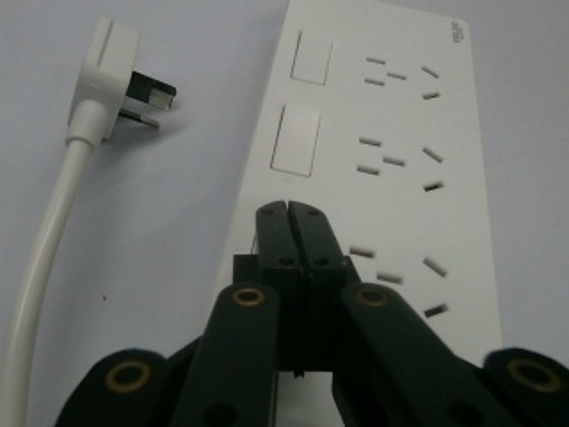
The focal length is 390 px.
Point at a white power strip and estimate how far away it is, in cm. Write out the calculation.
Pixel: (365, 152)
Endpoints: (255, 136), (486, 197)
Size in pixels = √((486 - 255)² + (197 - 136)²) = 239 px
Actual size ≈ 8.2 cm
Depth = focal length × actual size / size in pixels = 390 × 8.2 / 239 = 13.4 cm
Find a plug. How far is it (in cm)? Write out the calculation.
Pixel: (109, 82)
Endpoints: (79, 77), (161, 108)
Size in pixels = √((161 - 79)² + (108 - 77)²) = 88 px
Actual size ≈ 3.1 cm
Depth = focal length × actual size / size in pixels = 390 × 3.1 / 88 = 13.7 cm
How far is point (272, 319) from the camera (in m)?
0.065
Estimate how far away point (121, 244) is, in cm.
14.0
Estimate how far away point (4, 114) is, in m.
0.161
